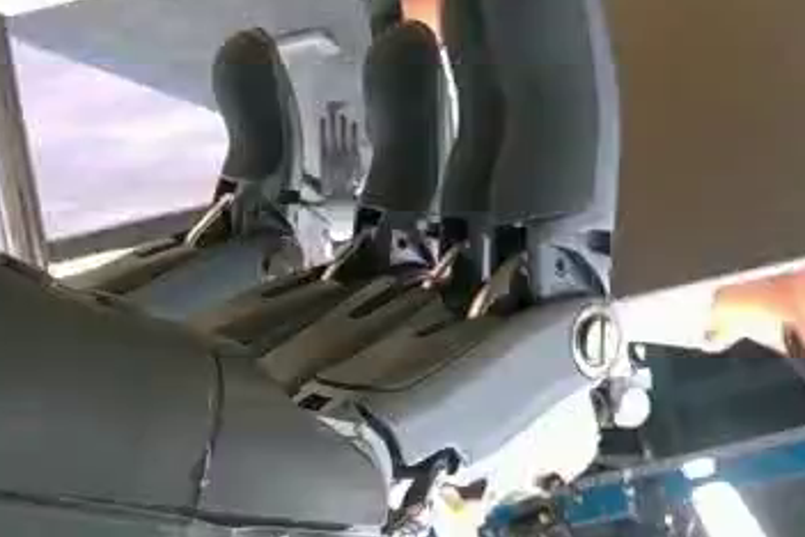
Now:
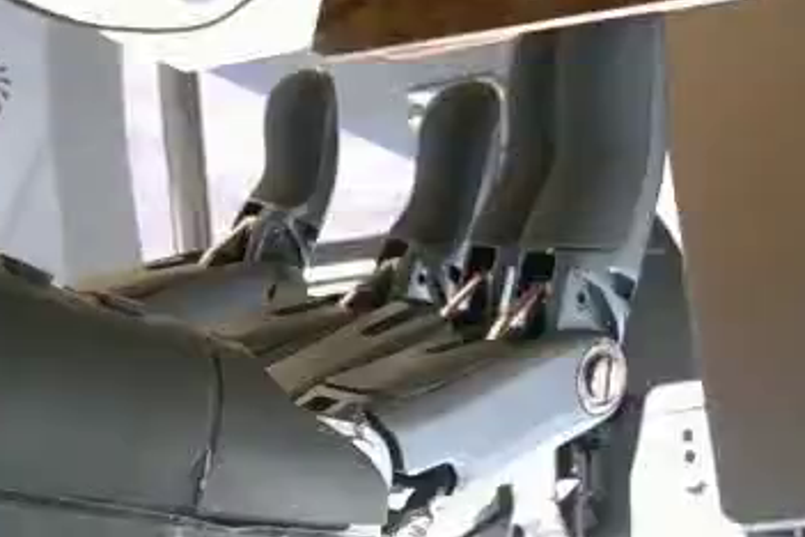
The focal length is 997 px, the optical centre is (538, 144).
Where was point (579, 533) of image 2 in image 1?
hidden
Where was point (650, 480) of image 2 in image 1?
hidden
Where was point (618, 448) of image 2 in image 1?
hidden
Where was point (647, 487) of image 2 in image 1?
hidden
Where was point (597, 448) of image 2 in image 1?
hidden
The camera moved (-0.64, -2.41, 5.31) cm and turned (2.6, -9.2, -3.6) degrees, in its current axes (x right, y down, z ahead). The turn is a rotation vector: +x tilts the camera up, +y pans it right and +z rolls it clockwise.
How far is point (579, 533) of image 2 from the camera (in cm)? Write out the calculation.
In image 1: hidden, so can't triangulate
Depth ≈ 209.9 cm
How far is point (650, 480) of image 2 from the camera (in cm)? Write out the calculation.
In image 1: hidden, so can't triangulate
Depth ≈ 211.0 cm
